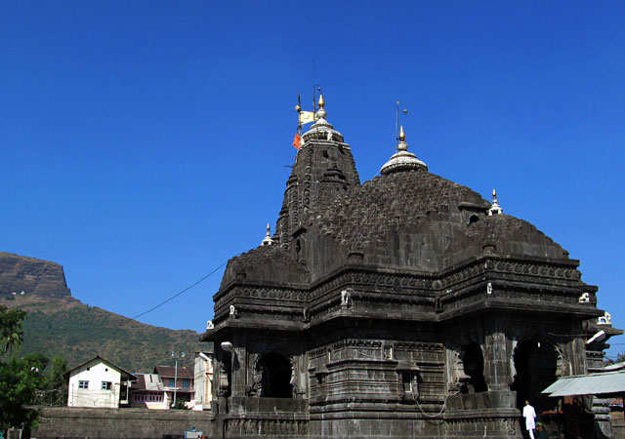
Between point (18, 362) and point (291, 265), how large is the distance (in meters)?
11.9

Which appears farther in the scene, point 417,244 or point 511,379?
point 417,244

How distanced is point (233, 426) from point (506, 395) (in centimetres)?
985

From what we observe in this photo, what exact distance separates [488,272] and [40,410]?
28767 millimetres

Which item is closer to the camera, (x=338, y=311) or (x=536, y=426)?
(x=536, y=426)

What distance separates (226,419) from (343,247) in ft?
25.5

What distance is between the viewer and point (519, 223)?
966 inches

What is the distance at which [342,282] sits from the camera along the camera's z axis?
2500cm

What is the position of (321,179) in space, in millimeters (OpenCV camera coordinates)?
(460, -2010, 34156)

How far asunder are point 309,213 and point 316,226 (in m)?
3.21

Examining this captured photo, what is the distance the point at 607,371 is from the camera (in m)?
23.1

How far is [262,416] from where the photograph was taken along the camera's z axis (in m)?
25.6

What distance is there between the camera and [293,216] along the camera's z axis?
114 ft

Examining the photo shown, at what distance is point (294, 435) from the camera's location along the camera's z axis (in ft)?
84.9

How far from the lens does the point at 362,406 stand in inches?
922

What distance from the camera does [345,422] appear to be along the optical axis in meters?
23.6

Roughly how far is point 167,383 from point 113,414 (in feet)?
82.2

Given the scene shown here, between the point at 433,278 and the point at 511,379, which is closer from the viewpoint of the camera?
the point at 511,379

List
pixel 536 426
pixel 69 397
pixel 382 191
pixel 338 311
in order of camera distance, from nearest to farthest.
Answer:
pixel 536 426 → pixel 338 311 → pixel 382 191 → pixel 69 397

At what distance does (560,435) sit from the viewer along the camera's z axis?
22.0 metres

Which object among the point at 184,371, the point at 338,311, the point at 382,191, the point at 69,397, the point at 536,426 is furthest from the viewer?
the point at 184,371

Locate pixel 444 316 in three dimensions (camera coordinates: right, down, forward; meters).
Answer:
(4.71, 3.46, 24.53)

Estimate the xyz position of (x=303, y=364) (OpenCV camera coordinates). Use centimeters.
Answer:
(-37, 572, 2714)
